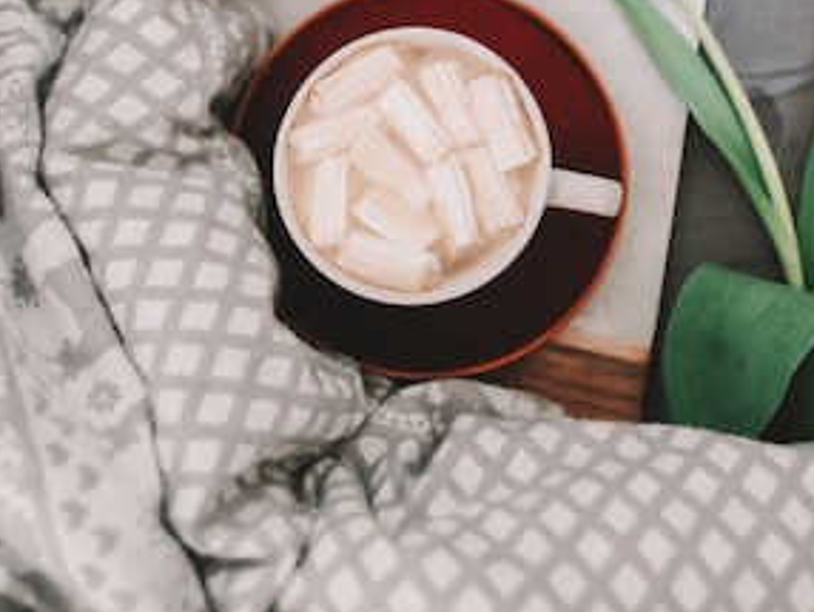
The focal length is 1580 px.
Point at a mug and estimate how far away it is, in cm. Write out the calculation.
Position in the image: (419, 166)
Opposite edges: (274, 155), (621, 186)
Apparent span = √((621 - 274)² + (186 - 155)²) = 348 px
Real span ≈ 12.3 cm
Distance from the camera = focal length × real span / apparent span = 1580 × 12.3 / 348 = 55.8 cm
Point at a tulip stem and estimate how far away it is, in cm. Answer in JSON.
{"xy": [761, 146], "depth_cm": 58.7}
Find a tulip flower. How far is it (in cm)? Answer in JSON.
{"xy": [724, 308], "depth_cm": 56.0}
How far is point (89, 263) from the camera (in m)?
0.53
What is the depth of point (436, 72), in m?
0.56
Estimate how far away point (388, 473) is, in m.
0.54
